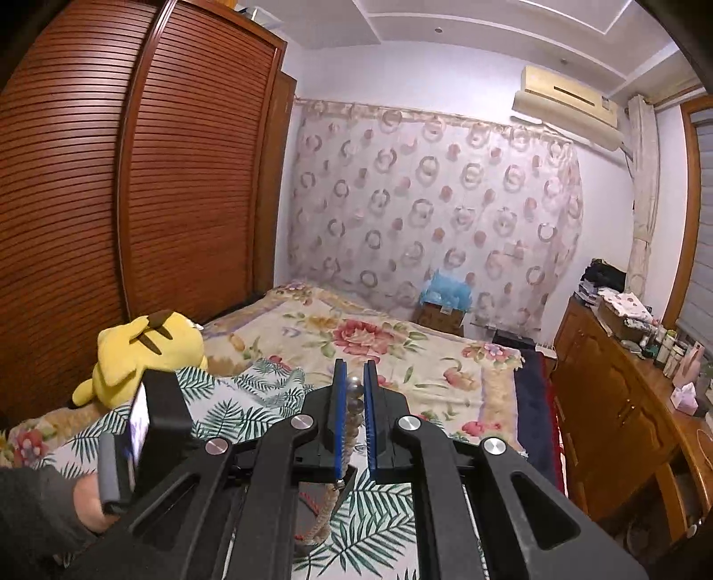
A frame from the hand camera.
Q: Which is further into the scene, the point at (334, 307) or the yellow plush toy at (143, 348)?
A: The point at (334, 307).
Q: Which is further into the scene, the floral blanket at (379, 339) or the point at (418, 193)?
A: The point at (418, 193).
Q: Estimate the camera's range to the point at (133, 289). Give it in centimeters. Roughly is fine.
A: 74 centimeters.
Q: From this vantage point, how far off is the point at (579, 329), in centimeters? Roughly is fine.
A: 142 centimeters.
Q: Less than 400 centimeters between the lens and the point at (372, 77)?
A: Yes.
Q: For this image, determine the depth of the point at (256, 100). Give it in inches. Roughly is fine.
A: 38 inches.
